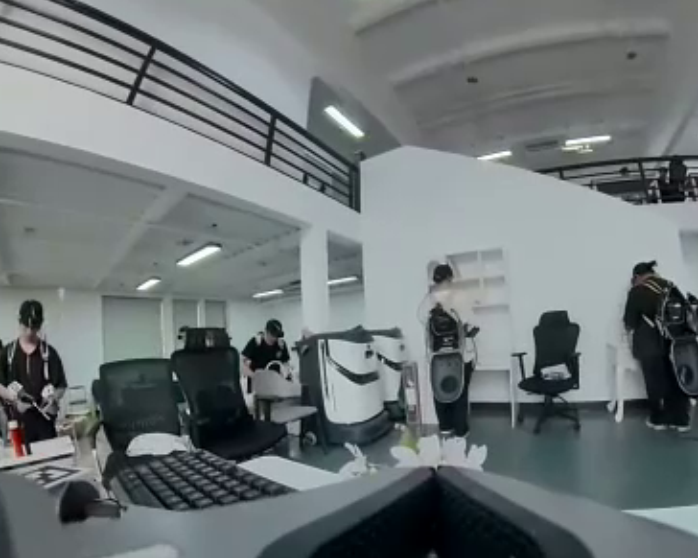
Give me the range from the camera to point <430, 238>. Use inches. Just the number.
128.8
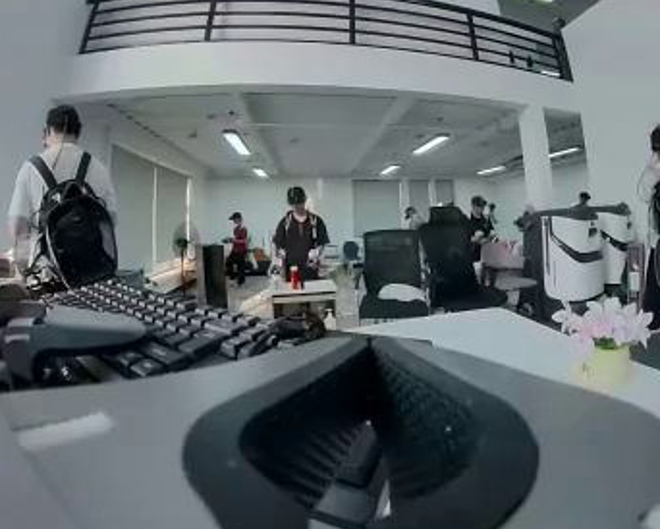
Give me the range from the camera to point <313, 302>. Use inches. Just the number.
113.2
